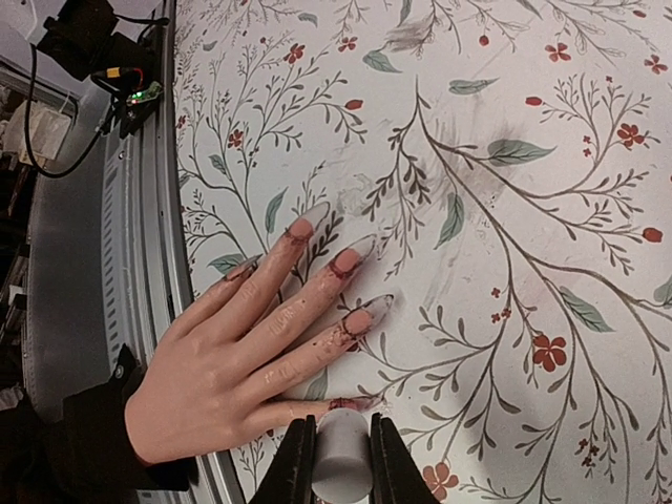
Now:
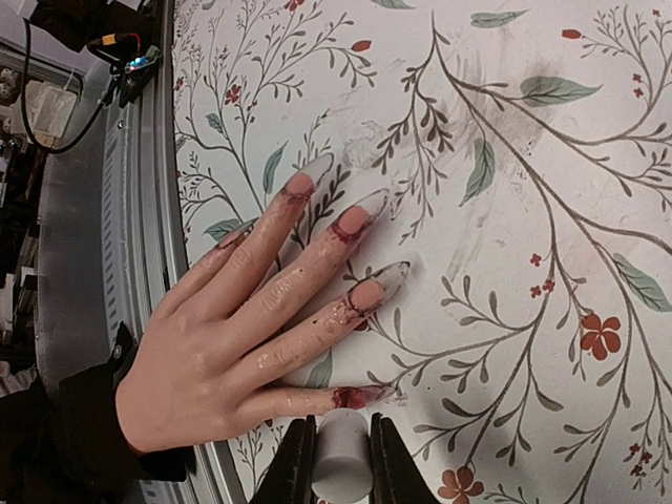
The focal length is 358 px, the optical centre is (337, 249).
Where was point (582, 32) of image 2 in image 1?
[543, 98]
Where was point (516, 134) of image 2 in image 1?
[482, 190]
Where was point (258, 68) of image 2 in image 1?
[260, 116]
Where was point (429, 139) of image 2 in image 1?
[411, 192]
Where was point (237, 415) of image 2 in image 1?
[244, 425]
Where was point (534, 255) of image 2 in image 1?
[495, 289]
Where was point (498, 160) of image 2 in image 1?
[466, 211]
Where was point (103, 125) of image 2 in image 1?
[101, 153]
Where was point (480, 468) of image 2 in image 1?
[454, 463]
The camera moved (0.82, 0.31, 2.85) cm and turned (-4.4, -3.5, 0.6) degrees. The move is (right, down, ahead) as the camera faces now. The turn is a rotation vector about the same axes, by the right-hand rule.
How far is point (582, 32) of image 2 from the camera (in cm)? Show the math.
In image 1: (543, 98)
Lens distortion: too large to triangulate
Depth by eye ≈ 10.1 cm
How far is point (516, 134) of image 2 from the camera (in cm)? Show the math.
In image 1: (482, 190)
Lens distortion: too large to triangulate
Depth by eye ≈ 11.5 cm
